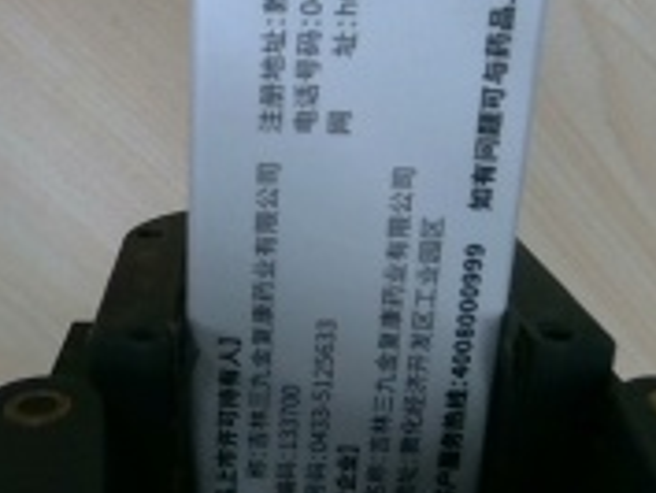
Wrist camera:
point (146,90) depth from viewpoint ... 23.4 cm
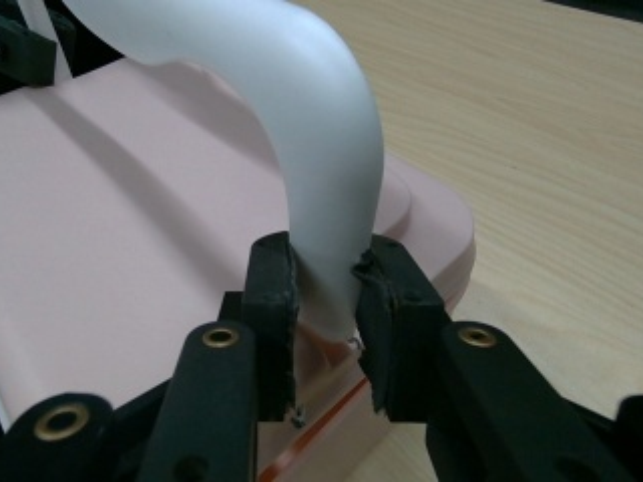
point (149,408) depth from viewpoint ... 6.3 cm
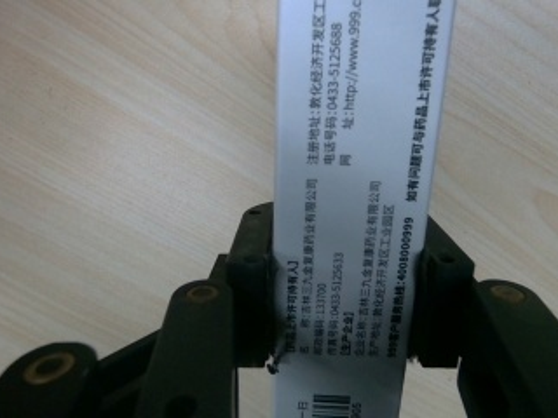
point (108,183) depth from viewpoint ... 18.9 cm
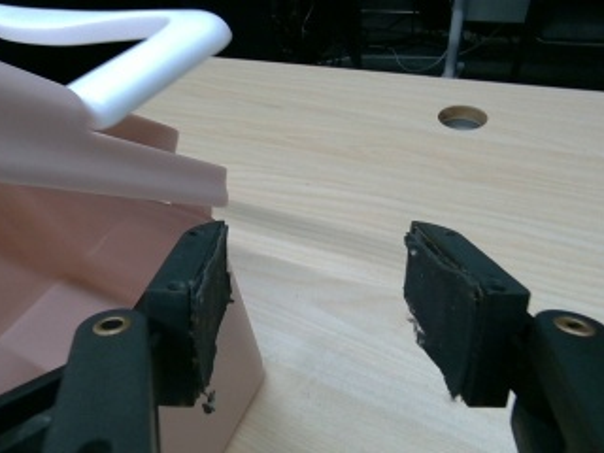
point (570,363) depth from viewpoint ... 6.0 cm
